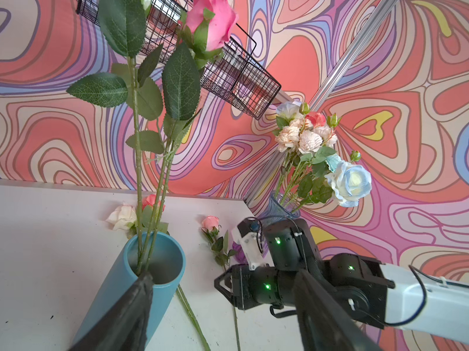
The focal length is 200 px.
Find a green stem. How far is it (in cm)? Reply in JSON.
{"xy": [131, 59], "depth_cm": 17.2}
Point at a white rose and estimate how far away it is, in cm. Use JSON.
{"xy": [311, 140], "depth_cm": 50.9}
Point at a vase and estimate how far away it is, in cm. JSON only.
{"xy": [166, 268], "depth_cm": 25.1}
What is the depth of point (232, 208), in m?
0.834
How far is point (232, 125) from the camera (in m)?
0.695
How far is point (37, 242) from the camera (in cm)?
36.9
